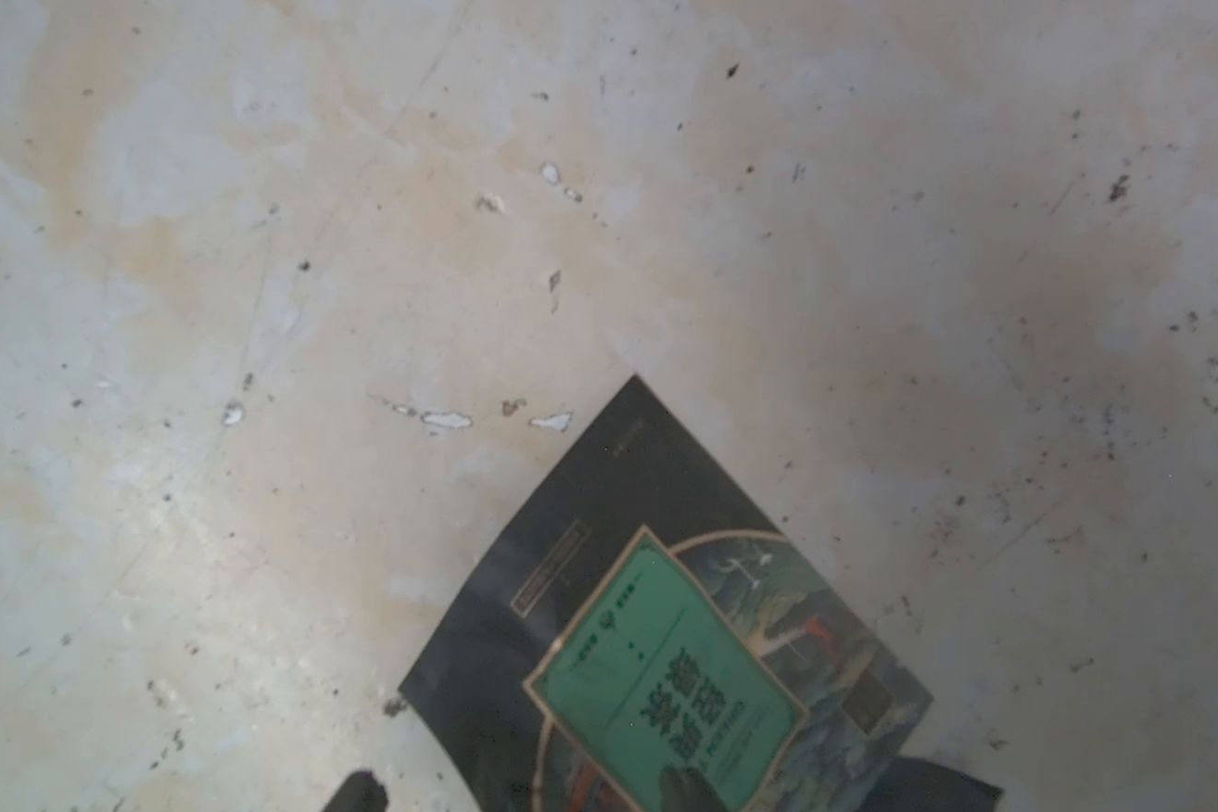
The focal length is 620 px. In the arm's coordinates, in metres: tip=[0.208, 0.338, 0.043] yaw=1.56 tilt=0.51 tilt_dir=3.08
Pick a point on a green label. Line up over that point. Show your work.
Green label: at (653, 684)
Going straight down, the gripper lands at: (527, 721)
Gap right in the picture ≈ 0.024 m
Gap up in the picture ≈ 0.007 m
Picture right, in the arm's axes = (cos(yaw), sin(yaw)) = (cos(1.56), sin(1.56)) = (0.011, 1.000)
Picture up, in the arm's axes = (-sin(yaw), cos(yaw)) = (-1.000, 0.011)
Move = gap right * picture right + gap up * picture up = 0.024 * (0.011, 1.000) + 0.007 * (-1.000, 0.011) = (-0.007, 0.024) m
Target = tip + move = (0.208, 0.338) + (-0.007, 0.024) = (0.201, 0.362) m
Distance to move = sqrt((-0.007)^2 + 0.024^2) = 0.025 m
Lined up already (within 0.02 m)? 0.025 >= 0.02, so no
